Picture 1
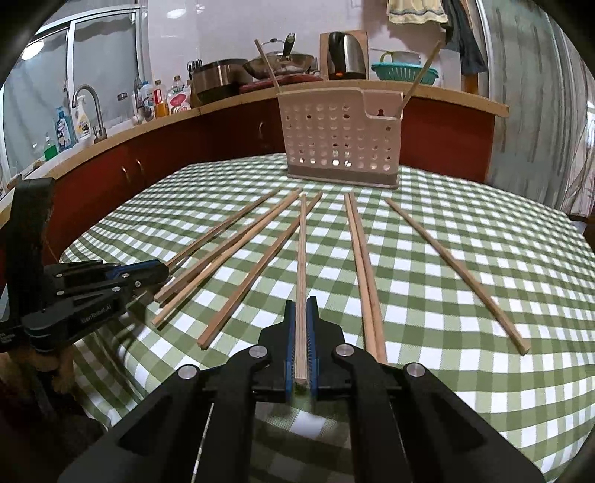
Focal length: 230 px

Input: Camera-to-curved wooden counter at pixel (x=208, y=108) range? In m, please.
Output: 0.761 meters
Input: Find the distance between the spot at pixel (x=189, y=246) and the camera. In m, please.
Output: 0.230 meters
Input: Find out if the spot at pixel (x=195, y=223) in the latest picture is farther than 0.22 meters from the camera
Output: yes
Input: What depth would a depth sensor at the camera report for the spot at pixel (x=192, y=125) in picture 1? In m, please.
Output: 0.793 meters
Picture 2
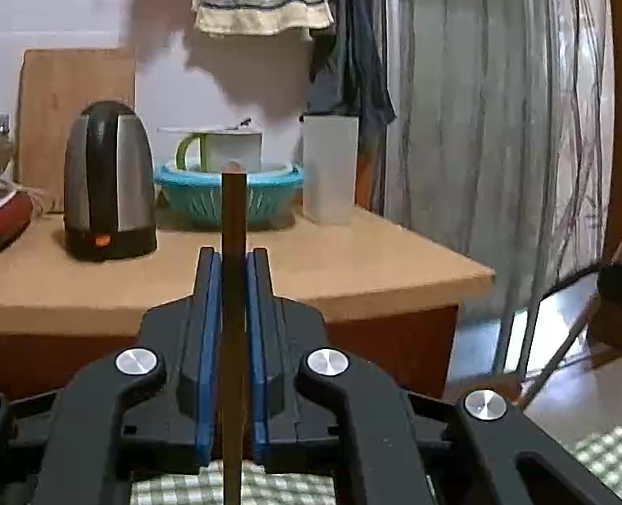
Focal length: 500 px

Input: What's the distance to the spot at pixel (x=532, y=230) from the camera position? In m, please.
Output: 1.687 meters
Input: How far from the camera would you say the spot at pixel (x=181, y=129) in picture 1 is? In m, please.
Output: 0.751 meters
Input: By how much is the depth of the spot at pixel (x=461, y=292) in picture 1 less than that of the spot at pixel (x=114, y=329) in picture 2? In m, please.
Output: 0.414 meters
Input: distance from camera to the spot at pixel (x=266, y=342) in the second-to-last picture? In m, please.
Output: 0.085 meters
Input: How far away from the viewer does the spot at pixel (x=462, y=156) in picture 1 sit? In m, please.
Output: 0.494 meters
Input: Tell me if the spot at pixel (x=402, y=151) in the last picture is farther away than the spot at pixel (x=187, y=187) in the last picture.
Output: yes
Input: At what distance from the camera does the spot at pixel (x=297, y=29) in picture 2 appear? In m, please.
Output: 1.069 meters
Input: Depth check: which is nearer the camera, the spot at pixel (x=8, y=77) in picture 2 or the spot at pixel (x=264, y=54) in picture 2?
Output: the spot at pixel (x=8, y=77) in picture 2
